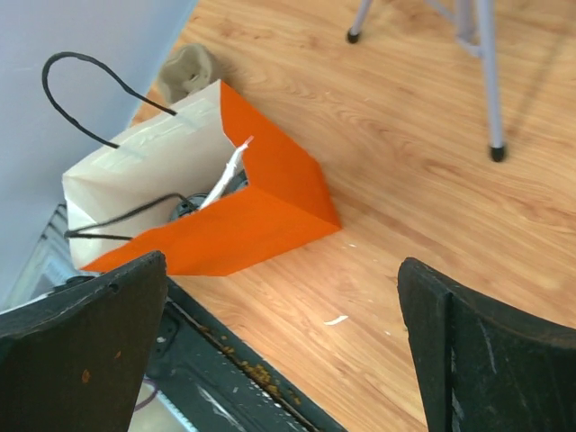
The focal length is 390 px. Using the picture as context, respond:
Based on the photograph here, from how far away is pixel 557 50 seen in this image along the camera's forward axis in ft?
1.571

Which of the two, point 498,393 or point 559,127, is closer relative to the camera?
point 498,393

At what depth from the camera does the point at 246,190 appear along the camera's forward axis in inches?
12.68

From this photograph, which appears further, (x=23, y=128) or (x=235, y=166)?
(x=23, y=128)

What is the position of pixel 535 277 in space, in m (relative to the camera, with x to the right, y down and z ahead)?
(0.294, 0.073, 0.447)

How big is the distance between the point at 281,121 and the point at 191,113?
0.271 meters

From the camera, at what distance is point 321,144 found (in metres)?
0.593

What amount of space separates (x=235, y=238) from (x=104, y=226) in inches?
5.71

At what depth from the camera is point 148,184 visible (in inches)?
18.77

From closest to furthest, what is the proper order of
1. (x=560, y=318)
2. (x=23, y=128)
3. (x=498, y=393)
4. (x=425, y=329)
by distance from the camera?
(x=498, y=393)
(x=425, y=329)
(x=560, y=318)
(x=23, y=128)

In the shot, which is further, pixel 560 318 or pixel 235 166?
pixel 560 318

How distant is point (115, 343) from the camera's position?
108mm

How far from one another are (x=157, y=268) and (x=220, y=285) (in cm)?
49.8

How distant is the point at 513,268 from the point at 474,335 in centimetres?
44.5

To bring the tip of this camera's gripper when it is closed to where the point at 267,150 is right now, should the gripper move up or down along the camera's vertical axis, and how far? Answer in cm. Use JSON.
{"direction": "up", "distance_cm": 8.3}

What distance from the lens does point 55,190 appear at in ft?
2.613

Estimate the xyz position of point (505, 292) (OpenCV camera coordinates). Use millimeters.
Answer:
(263, 93, 458)

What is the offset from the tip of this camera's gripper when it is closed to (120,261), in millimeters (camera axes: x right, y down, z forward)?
(-168, 29, 245)

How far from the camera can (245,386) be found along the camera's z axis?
577 millimetres

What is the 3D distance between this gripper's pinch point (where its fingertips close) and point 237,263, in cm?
42.0

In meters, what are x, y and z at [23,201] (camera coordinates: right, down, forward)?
(-0.515, -0.029, 0.759)

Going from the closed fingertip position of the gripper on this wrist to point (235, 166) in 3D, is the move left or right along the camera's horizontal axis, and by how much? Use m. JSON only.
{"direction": "left", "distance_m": 0.042}

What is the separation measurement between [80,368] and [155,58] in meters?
0.848

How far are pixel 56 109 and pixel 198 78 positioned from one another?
276 millimetres

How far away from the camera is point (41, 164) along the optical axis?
2.459 ft

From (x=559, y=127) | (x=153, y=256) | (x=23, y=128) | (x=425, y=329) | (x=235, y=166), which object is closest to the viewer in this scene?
(x=425, y=329)

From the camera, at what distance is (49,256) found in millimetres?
803
